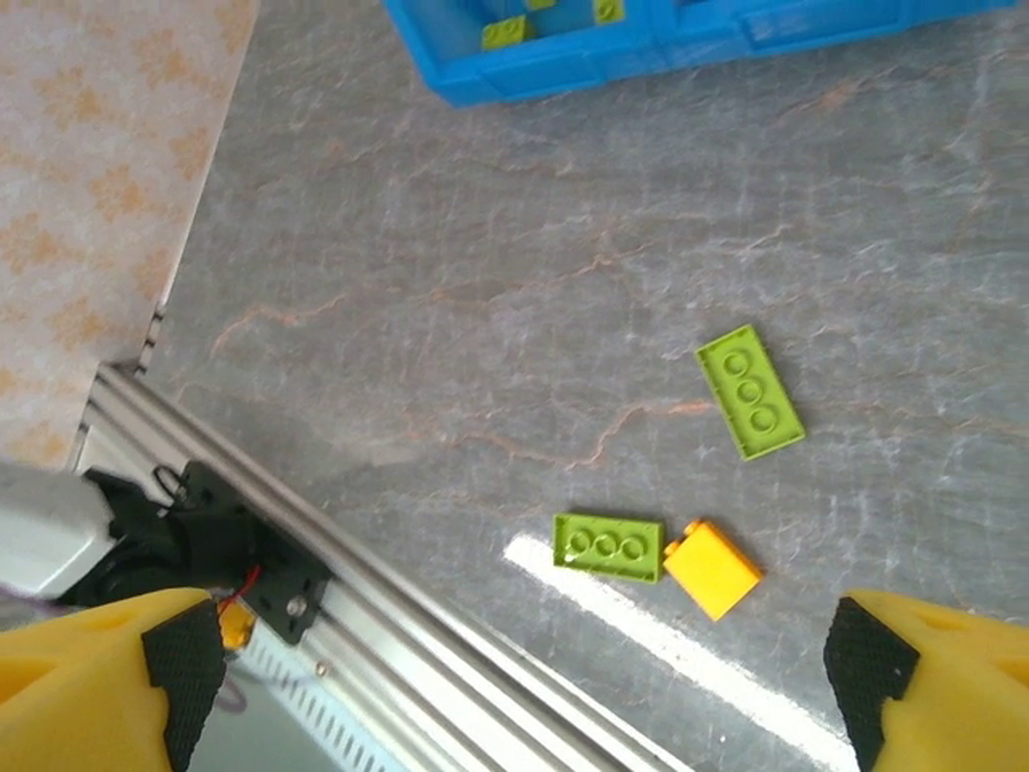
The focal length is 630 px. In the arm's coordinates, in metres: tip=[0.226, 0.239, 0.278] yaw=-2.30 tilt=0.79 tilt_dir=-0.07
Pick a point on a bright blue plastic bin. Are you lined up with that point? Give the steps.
Bright blue plastic bin: at (573, 52)
Where the gripper would land, going straight down: (800, 514)
Error right in the picture ≈ -0.091 m
Error up in the picture ≈ 0.251 m
Picture right, in the arm's axes = (cos(yaw), sin(yaw)) = (cos(-2.30), sin(-2.30)) = (-0.666, -0.746)
Picture up, in the arm's axes = (-sin(yaw), cos(yaw)) = (0.746, -0.666)
Move = error right × picture right + error up × picture up = -0.091 × (-0.666, -0.746) + 0.251 × (0.746, -0.666) = (0.248, -0.099) m
Goal = tip + move = (0.226, 0.239) + (0.248, -0.099) = (0.474, 0.140) m
Distance to move = √(0.248² + (-0.099)²) = 0.267 m
Lined up (within 0.02 m)? 0.267 ≥ 0.02, so no
